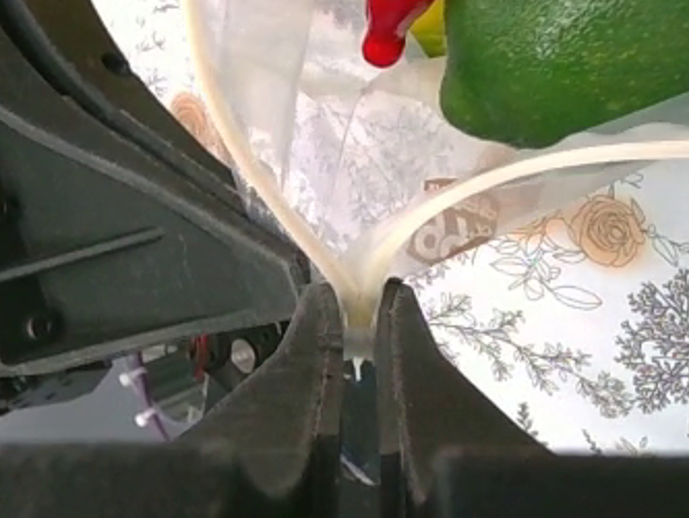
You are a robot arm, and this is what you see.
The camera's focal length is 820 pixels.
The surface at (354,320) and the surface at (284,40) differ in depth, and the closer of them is the surface at (354,320).
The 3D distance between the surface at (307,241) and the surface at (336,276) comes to 0.3 inches.
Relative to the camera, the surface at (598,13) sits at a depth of 5.4 inches.
